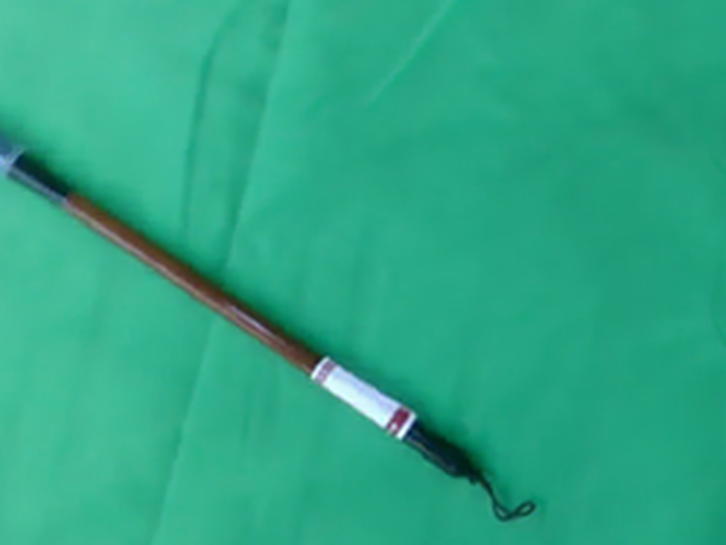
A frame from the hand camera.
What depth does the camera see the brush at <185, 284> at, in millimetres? 441 mm
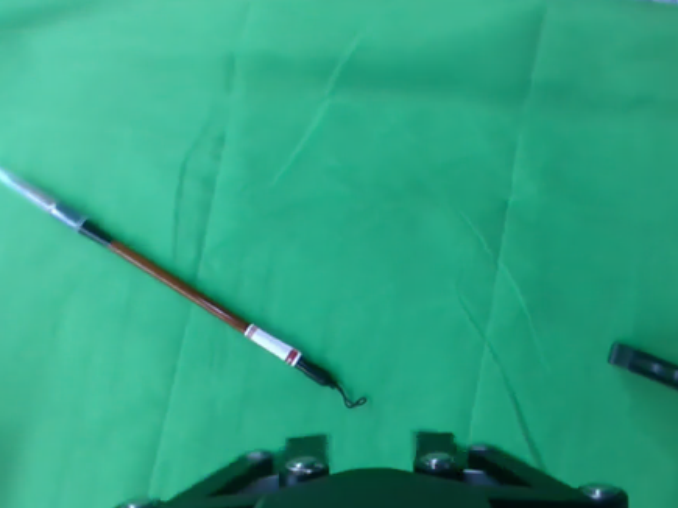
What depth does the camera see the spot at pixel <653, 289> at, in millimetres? 420 mm
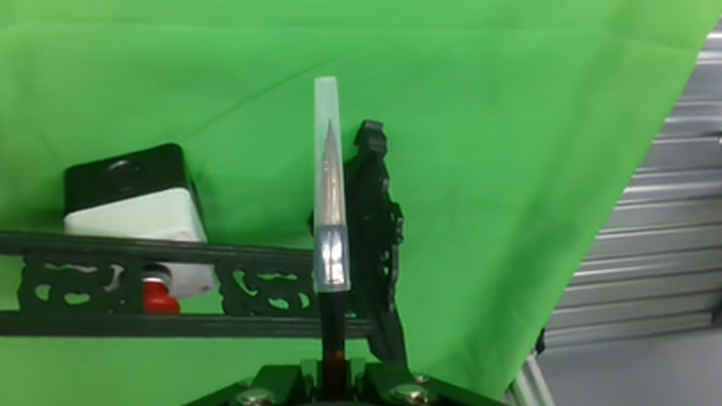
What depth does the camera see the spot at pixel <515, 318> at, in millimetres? 718 mm
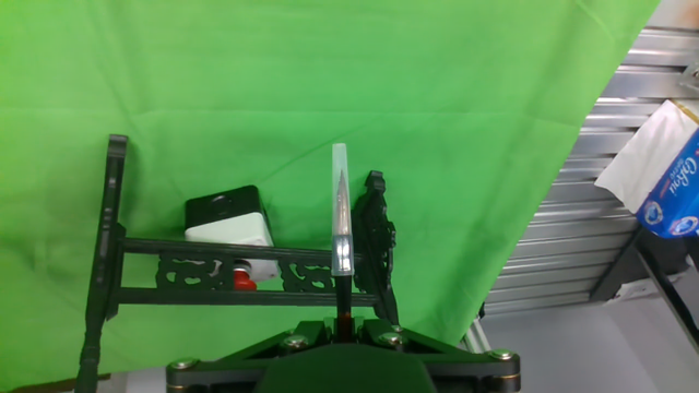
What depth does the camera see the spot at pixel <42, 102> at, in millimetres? 371 mm
